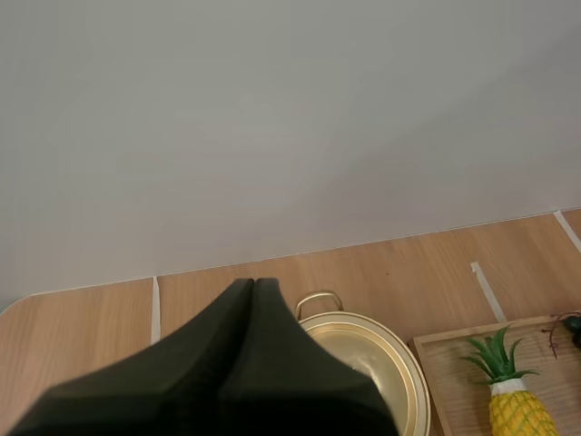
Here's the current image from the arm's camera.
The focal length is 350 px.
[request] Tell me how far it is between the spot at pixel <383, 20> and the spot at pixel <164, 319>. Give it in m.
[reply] 0.428
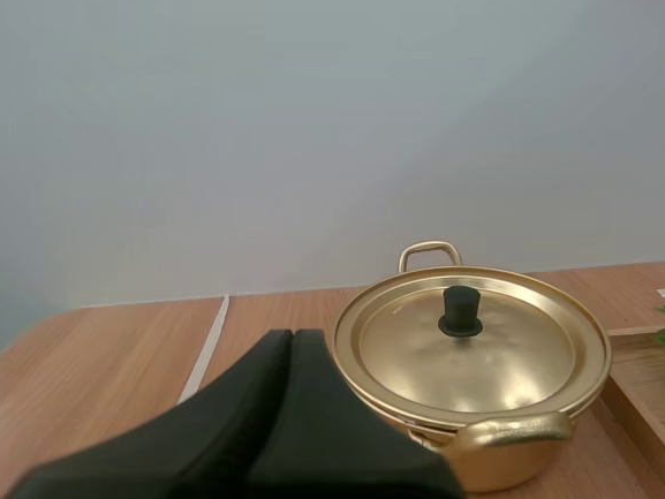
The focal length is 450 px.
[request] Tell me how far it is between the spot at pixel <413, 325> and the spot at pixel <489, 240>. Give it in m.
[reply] 0.226
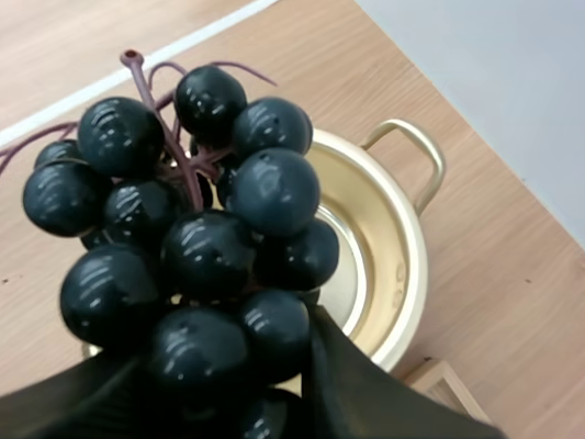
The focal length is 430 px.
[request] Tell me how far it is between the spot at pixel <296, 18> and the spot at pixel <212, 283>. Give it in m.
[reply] 0.349
